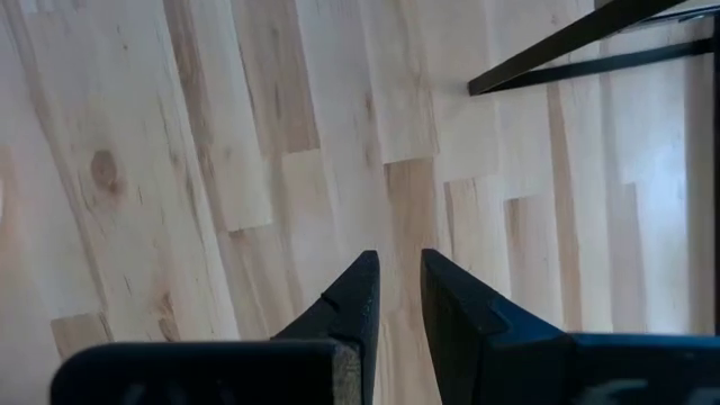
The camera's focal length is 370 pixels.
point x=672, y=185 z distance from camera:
302 mm.
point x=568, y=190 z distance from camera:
294 mm.
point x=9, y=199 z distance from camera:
253 mm.
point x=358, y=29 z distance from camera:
260 mm.
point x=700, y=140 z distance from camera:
298 mm.
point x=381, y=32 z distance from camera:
262 mm.
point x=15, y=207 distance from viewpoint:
254 mm.
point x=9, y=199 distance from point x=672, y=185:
508 mm.
